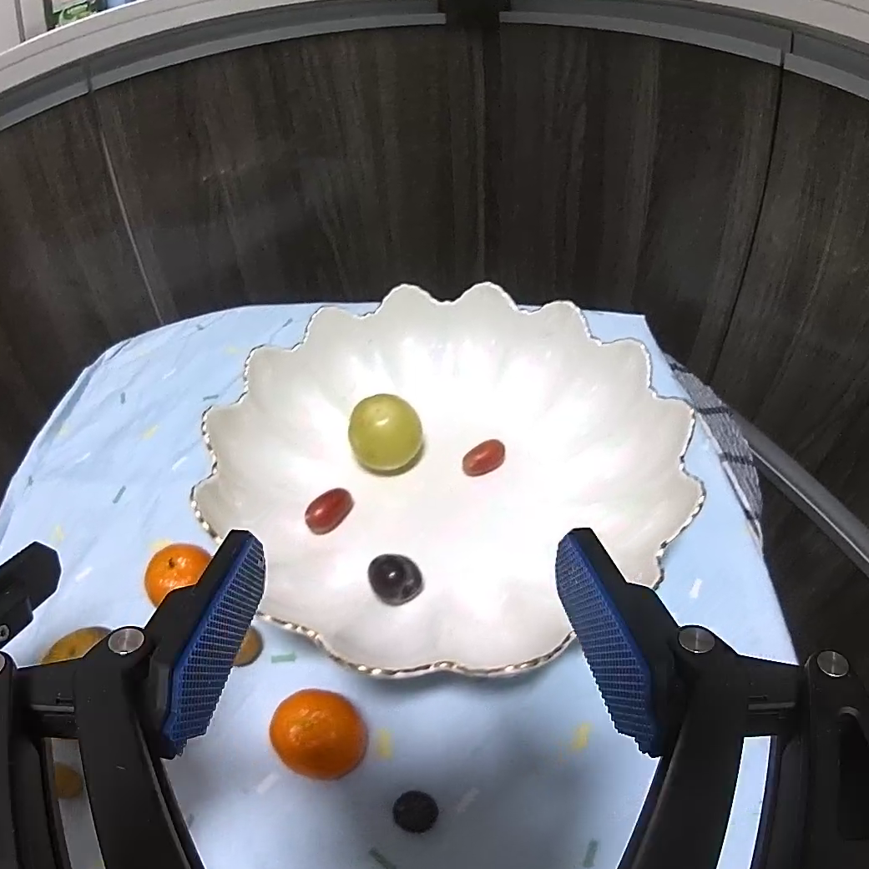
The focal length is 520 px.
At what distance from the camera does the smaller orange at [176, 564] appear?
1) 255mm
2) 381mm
1) 255mm
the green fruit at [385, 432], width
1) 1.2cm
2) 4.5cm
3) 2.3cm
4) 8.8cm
2) 4.5cm
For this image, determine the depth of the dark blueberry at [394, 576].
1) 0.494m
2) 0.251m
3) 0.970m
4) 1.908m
2) 0.251m
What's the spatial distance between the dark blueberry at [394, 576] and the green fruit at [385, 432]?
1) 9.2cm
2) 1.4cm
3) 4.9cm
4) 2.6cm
1) 9.2cm
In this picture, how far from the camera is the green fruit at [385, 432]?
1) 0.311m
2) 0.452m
1) 0.311m
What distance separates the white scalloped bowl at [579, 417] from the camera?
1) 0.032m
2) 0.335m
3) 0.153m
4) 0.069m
2) 0.335m
